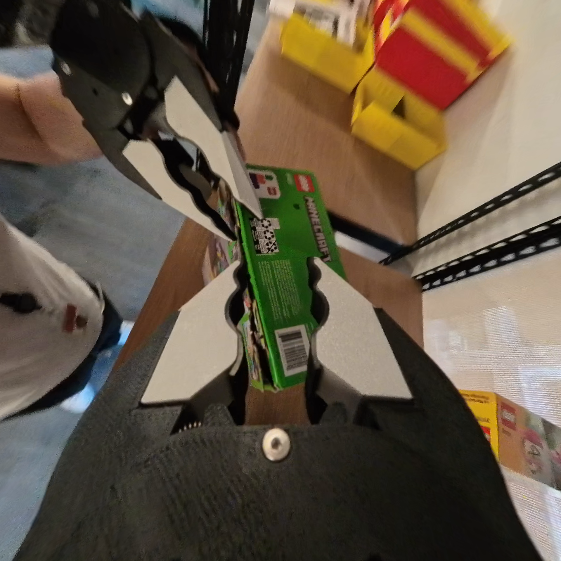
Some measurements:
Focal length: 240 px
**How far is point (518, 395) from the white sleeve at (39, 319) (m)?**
0.805 m.

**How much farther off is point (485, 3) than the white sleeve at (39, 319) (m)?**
0.389 m.

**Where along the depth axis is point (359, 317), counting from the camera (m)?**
0.090 m.

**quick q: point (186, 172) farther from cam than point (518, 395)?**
No.

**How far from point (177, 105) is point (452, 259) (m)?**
0.654 m.

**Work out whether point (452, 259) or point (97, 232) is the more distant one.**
Point (97, 232).

